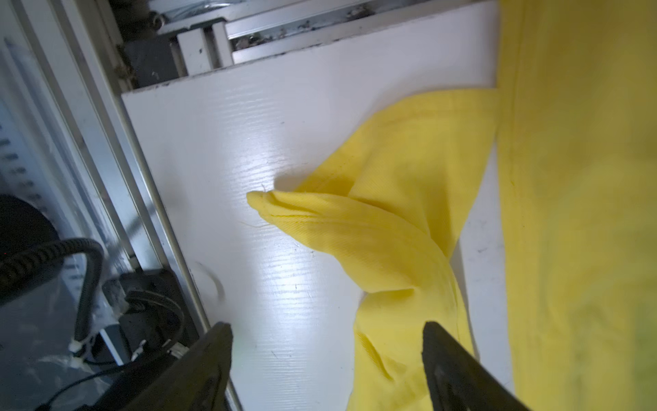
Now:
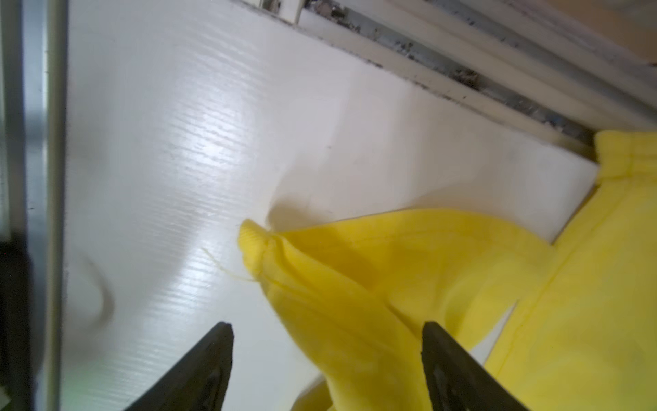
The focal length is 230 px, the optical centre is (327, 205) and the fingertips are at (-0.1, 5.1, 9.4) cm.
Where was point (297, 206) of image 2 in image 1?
[287, 171]
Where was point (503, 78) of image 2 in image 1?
out of view
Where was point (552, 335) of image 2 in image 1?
[550, 164]
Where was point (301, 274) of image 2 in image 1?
[291, 204]
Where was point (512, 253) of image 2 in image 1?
[459, 113]
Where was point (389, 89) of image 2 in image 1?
[300, 61]
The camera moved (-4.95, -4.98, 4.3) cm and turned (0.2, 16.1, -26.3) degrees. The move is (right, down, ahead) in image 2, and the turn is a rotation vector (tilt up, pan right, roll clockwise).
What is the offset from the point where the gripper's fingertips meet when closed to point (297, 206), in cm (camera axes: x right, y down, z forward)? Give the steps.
Match in image 1: (287, 171)
Lens distortion: small
With the camera's turn undone = (287, 171) rotated by (-0.2, -16.1, 26.3) degrees = (239, 138)
Shift in y = 138 - 206 = -68 px
Pixels from centre = 138 - 205 = -67 px
Depth = (focal length * move down - pixels from centre * move ahead) / shift = (230 * (-4.98) - (-67) * 4.3) / (-68) = (-1145.4 - (-288.1)) / (-68) = -857.3 / (-68) = 12.6 cm
Right of the camera = (x - centre x) * depth / focal length = (297 - 327) * 12.6 / 230 = -1.6 cm
Down from the camera = (y - centre y) * depth / focal length = (206 - 205) * 12.6 / 230 = 0.1 cm
From the fingertips = (right, down, depth) - fingertips = (-1.6, 0.1, 12.6) - (-0.1, 5.1, 9.4) = (-1.5, -5.0, 3.2) cm
Between the fingers? no
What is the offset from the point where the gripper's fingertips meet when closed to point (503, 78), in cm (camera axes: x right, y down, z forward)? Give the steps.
Match in image 1: out of view, so can't triangulate
Estimated depth ~ 13.3 cm
Right of the camera ~ 10.2 cm
Down from the camera ~ -6.9 cm
From the fingertips = (right, down, depth) - fingertips = (10.2, -6.9, 13.3) - (-0.1, 5.1, 9.4) = (10.3, -12.0, 3.9) cm
Between the fingers? no
